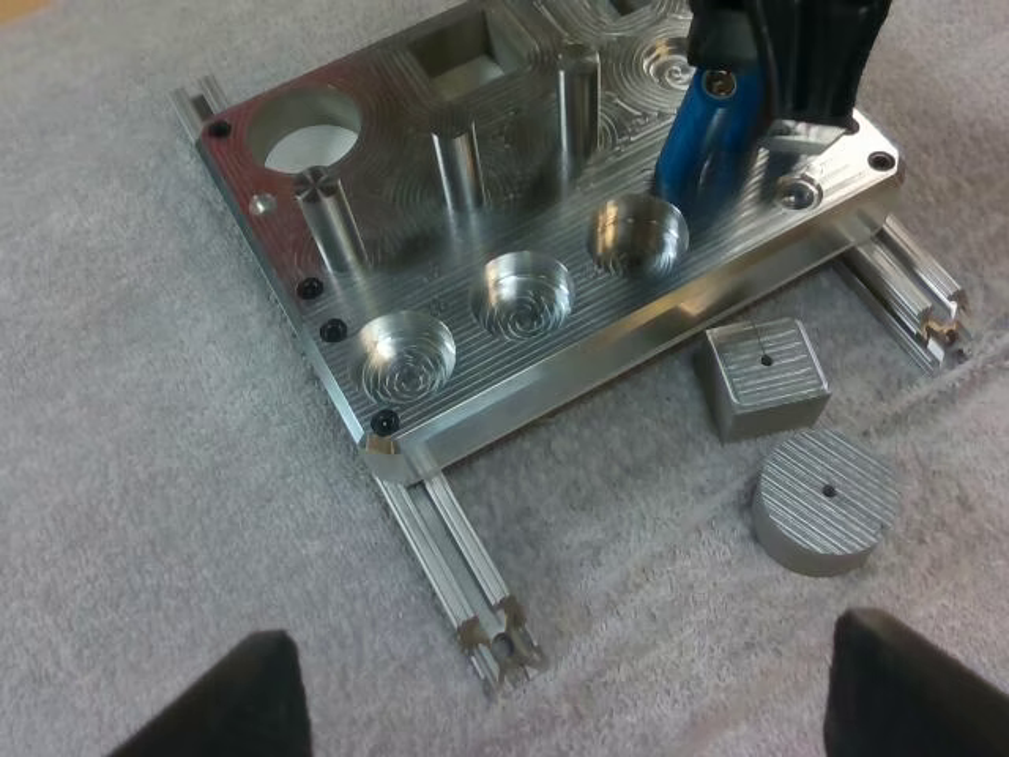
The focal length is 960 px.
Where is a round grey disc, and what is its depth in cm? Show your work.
Pixel: (825, 503)
Edges: (781, 564), (860, 446)
Apparent size = sqrt((860 - 781)^2 + (564 - 446)^2) = 142 px
Real size ≈ 5.1 cm
Depth = focal length * real size / apparent size = 960 * 5.1 / 142 = 34.5 cm
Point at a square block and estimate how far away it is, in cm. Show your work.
Pixel: (759, 369)
Edges: (703, 388), (819, 366)
Apparent size = sqrt((819 - 703)^2 + (388 - 366)^2) = 118 px
Real size ≈ 4.6 cm
Depth = focal length * real size / apparent size = 960 * 4.6 / 118 = 37.4 cm
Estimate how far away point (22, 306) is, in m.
0.43
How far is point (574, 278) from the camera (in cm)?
35.5
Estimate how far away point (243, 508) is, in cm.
37.9
